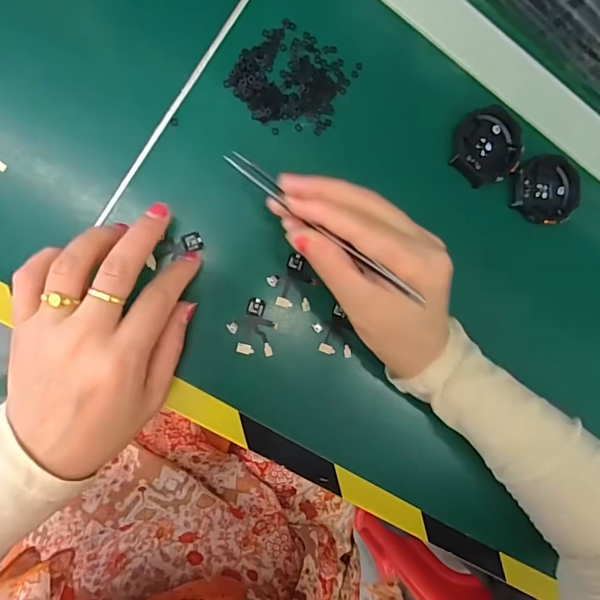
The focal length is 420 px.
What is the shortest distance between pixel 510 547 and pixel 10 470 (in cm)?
33.1

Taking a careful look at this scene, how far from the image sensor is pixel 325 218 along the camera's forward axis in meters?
0.209

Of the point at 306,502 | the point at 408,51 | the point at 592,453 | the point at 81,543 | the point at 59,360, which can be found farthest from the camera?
the point at 306,502

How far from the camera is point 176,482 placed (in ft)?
1.337

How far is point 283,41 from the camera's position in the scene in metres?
0.268

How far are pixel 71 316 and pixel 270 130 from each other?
0.163 meters

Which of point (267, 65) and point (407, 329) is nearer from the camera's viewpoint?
point (407, 329)

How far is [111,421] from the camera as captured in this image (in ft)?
0.694

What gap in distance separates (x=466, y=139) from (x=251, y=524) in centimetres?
38.4

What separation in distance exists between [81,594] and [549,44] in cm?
56.3

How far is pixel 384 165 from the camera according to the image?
0.297 m

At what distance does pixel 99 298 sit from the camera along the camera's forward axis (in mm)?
205

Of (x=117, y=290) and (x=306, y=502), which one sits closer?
(x=117, y=290)

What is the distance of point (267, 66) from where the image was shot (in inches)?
10.45

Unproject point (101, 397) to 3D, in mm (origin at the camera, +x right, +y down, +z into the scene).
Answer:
(-96, 47, 202)

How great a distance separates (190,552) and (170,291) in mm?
259

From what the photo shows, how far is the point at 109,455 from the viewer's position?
0.731 ft

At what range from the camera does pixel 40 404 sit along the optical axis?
8.06 inches

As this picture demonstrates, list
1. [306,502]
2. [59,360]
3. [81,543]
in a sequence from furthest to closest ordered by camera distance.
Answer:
[306,502] > [81,543] > [59,360]

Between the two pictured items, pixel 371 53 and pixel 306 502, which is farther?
pixel 306 502

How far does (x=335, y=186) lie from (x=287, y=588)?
1.156ft

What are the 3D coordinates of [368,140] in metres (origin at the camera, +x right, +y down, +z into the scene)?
(0.047, -0.111, 0.290)

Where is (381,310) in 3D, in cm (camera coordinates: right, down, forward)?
(4.3, 0.6, 22.2)
